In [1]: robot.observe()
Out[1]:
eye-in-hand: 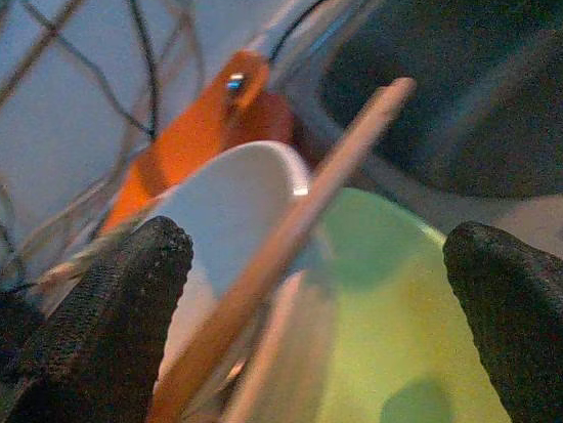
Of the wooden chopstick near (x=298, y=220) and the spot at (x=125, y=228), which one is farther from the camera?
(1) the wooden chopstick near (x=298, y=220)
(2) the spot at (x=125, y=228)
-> (2) the spot at (x=125, y=228)
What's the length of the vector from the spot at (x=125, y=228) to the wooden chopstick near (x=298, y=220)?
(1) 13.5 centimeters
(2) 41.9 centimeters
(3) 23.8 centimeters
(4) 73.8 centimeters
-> (1) 13.5 centimeters
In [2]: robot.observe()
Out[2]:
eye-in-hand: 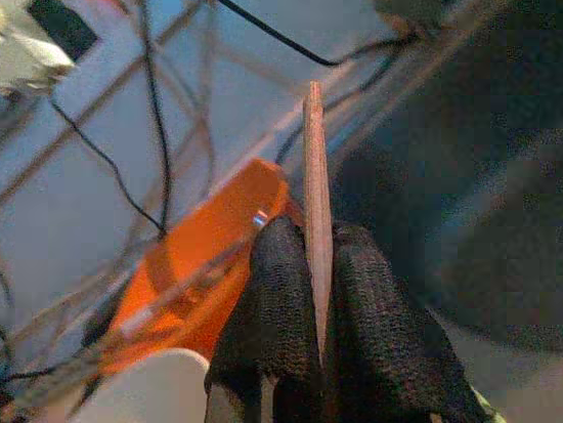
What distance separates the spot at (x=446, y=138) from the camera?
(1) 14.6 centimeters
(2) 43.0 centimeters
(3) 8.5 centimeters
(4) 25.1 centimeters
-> (2) 43.0 centimeters
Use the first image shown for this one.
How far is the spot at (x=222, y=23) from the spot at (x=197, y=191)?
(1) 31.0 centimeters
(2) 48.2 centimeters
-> (1) 31.0 centimeters
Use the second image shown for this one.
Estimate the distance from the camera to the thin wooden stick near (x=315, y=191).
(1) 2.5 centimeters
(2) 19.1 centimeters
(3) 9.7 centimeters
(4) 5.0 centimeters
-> (3) 9.7 centimeters
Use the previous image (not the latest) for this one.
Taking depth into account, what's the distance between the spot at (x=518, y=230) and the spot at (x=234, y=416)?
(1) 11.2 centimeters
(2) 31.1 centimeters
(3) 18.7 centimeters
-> (1) 11.2 centimeters
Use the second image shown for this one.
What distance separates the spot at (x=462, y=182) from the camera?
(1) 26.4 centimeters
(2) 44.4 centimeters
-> (2) 44.4 centimeters
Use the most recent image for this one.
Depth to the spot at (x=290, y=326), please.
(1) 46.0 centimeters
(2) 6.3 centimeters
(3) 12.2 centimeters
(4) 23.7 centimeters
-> (2) 6.3 centimeters
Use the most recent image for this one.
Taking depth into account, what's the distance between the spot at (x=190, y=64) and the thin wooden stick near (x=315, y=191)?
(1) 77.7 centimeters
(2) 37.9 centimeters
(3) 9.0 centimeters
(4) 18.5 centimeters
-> (2) 37.9 centimeters
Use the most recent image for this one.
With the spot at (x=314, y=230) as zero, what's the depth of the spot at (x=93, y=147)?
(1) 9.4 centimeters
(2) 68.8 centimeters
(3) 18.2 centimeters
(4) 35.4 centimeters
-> (4) 35.4 centimeters
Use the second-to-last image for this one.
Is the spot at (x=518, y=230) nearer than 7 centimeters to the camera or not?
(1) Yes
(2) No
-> (2) No
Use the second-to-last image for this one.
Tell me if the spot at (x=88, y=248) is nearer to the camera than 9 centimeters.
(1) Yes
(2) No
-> (2) No
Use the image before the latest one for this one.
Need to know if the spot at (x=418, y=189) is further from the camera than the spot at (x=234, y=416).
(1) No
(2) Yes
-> (2) Yes
